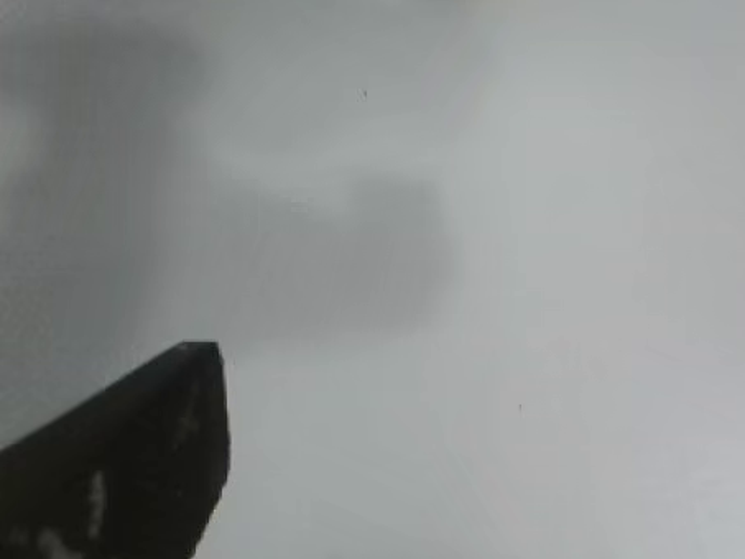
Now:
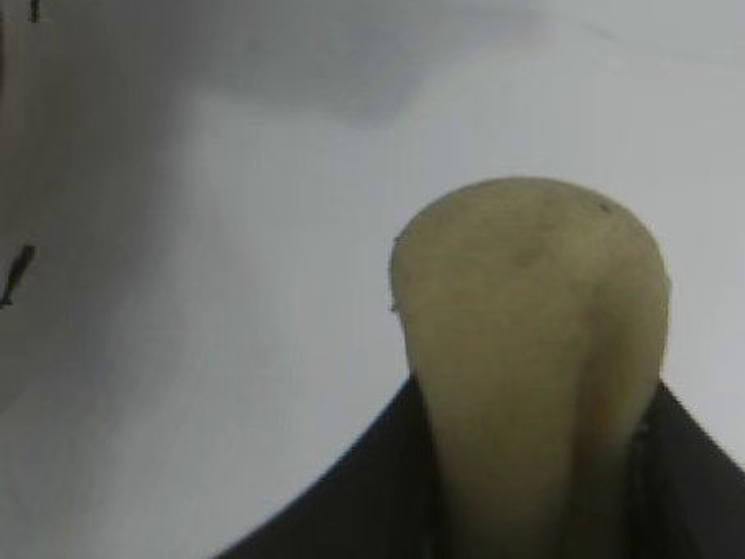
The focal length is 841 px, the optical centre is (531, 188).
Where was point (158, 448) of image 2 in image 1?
[132, 7]
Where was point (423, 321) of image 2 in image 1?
out of view
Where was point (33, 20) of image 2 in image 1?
out of view
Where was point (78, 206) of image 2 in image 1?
out of view
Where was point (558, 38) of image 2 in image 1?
out of view
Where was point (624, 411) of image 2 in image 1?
on the gripper
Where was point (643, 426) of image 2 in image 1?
on the gripper
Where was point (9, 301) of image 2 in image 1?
out of view
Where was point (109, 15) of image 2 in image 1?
out of view
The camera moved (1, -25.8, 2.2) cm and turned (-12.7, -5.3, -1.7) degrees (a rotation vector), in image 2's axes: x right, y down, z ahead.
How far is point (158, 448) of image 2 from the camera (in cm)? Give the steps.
In image 1: (132, 7)
Lens distortion: small
Corrected for the turn = (132, 7) rotated by (12.7, 5.3, 1.7) degrees = (206, -201)
Disparity in y = -201 - 448 = -649 px
Pixels from centre = -201 - 188 = -389 px
Depth = (focal length · move down - pixels from centre · move ahead) / disparity = (841 · (-25.8) - (-389) · 2.2) / (-649) = (-21697.8 - (-855.8)) / (-649) = -20842 / (-649) = 32.1 cm
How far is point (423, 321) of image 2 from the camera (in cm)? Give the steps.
In image 1: out of view, so can't triangulate
Estimated depth ≈ 9.9 cm
